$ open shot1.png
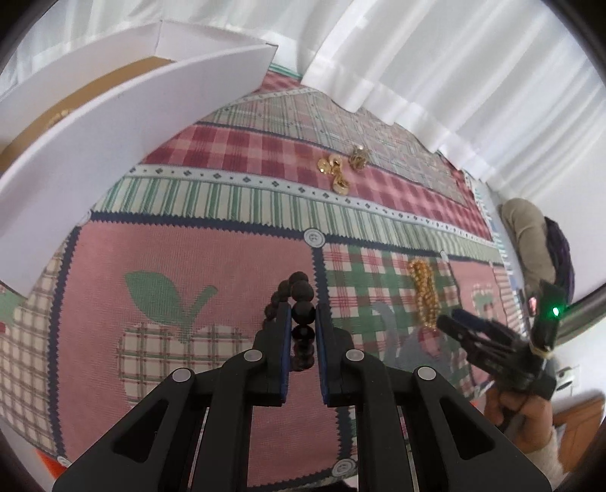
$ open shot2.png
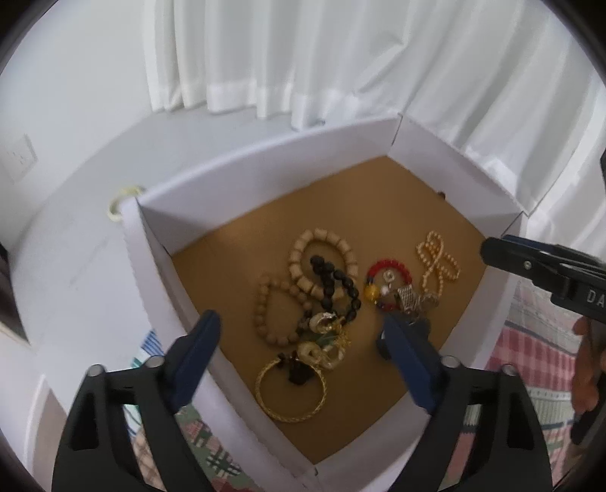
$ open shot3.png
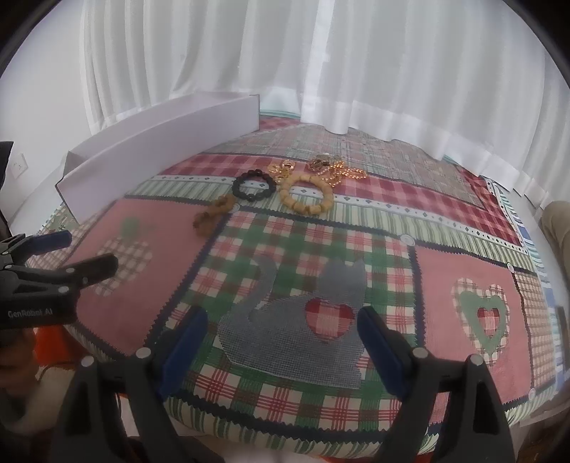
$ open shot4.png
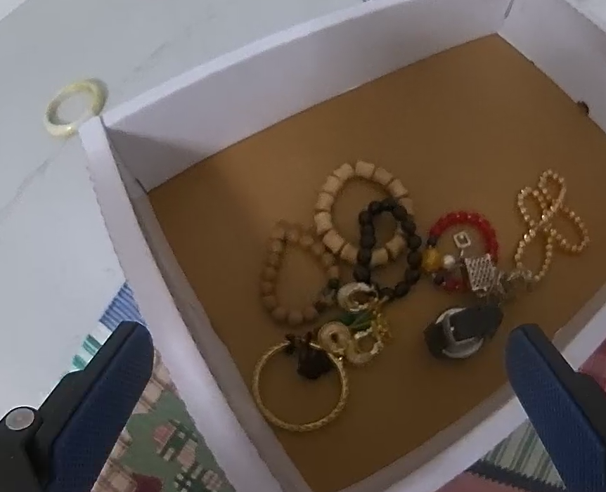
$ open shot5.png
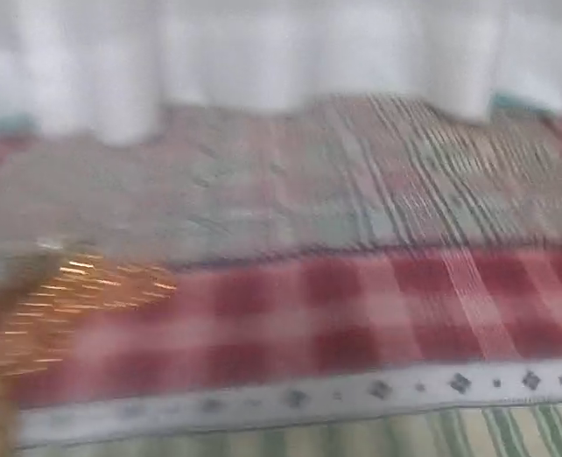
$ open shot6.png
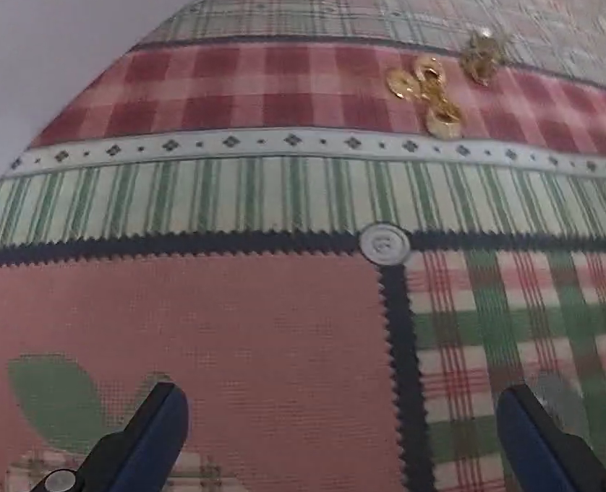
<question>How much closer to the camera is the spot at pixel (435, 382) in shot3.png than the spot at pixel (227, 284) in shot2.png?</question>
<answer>20.0cm</answer>
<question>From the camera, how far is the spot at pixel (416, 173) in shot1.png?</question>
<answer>44.6cm</answer>
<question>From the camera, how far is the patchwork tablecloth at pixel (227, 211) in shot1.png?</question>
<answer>21.9cm</answer>
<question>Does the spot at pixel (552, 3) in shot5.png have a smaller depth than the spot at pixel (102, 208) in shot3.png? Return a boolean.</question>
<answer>False</answer>
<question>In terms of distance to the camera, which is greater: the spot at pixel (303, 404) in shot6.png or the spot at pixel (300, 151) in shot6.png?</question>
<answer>The spot at pixel (300, 151) in shot6.png</answer>
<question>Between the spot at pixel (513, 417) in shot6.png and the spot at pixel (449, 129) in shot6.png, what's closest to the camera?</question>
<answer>The spot at pixel (513, 417) in shot6.png</answer>
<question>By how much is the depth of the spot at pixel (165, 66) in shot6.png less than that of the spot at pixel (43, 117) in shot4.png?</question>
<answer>14.9cm</answer>
